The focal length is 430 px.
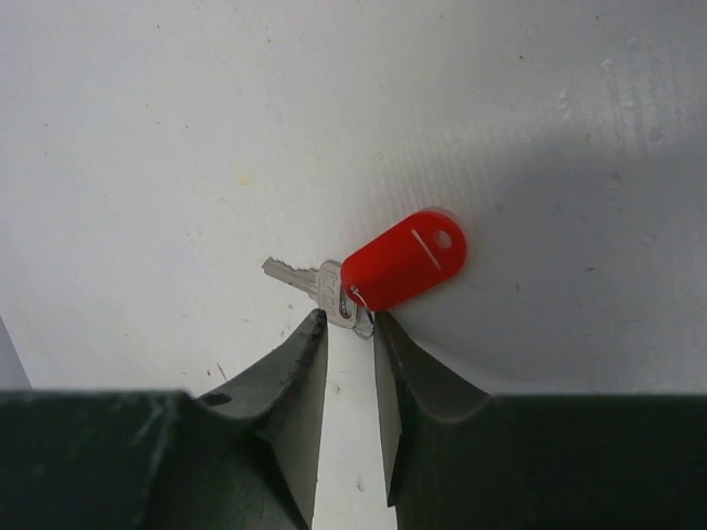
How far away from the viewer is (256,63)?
151 mm

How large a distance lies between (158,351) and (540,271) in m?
0.26

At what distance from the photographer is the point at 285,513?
0.07m

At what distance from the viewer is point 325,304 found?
0.17m

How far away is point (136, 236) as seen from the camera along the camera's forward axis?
0.26 m

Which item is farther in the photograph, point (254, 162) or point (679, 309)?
point (254, 162)

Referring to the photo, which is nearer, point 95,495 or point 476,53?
point 95,495

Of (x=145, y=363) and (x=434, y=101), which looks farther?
(x=145, y=363)

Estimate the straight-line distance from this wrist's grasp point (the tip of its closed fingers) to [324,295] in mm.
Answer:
21

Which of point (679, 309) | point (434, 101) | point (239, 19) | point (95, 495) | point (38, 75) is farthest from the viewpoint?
point (38, 75)

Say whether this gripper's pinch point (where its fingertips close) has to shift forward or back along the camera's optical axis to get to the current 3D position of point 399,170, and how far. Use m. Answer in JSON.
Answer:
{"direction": "back", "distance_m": 0.022}

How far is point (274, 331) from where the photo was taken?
0.639 ft

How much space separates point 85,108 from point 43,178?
12.1 centimetres

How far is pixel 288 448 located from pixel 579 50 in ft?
0.32

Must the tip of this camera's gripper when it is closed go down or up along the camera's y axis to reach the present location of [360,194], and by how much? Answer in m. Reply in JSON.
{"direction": "up", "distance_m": 0.041}

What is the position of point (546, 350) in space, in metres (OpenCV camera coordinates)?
(0.052, 0.022, 0.116)

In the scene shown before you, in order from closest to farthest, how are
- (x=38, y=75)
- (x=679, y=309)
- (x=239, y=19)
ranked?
1. (x=679, y=309)
2. (x=239, y=19)
3. (x=38, y=75)

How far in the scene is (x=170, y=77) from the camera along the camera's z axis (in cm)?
18.6

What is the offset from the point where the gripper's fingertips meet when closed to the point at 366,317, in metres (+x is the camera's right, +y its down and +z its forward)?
(0.005, 0.000, 0.005)

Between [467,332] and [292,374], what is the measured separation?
0.206 feet

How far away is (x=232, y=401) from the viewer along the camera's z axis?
0.237ft

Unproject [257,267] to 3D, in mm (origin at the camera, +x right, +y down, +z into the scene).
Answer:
(-42, 0, 188)

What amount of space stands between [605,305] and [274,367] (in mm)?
80

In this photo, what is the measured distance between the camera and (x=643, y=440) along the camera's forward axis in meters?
0.03

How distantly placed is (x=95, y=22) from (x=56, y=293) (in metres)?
0.29

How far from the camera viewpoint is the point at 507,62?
0.10 m

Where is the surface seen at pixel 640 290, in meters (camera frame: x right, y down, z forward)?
(0.065, 0.005, 0.097)
